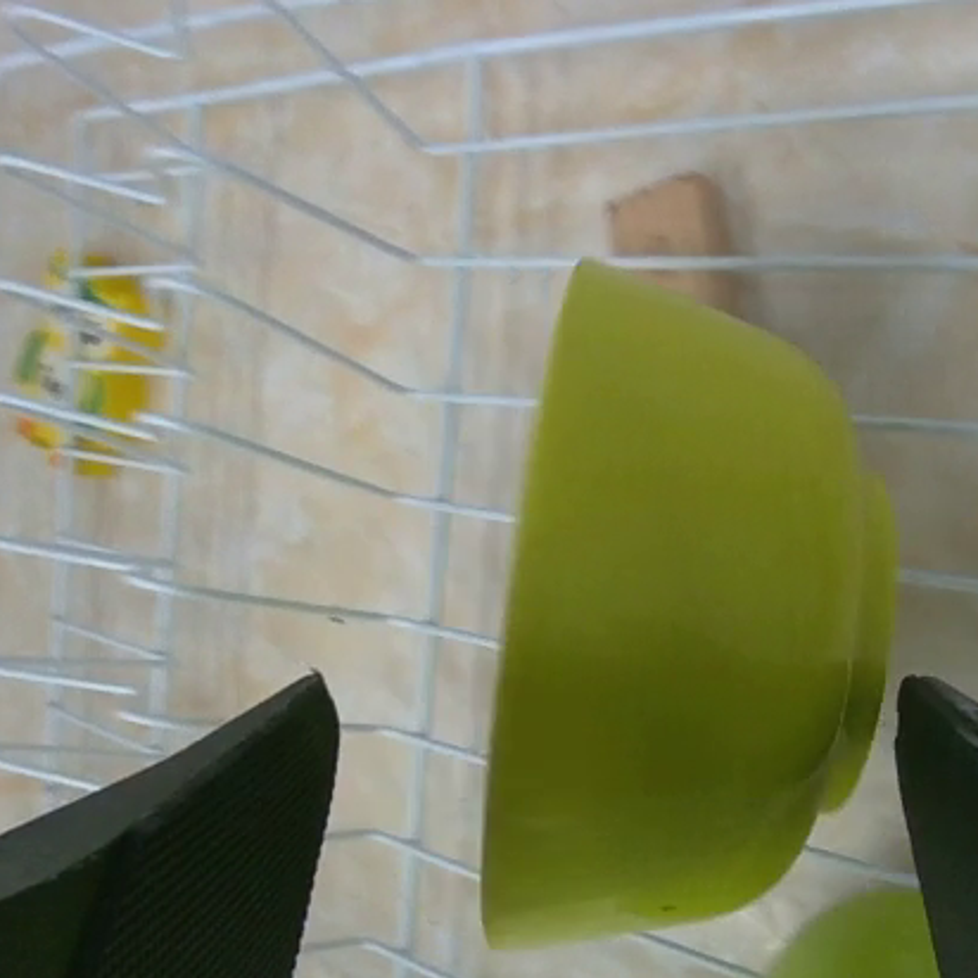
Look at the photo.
the green bowl at (672, 597) end-to-end length - 9 centimetres
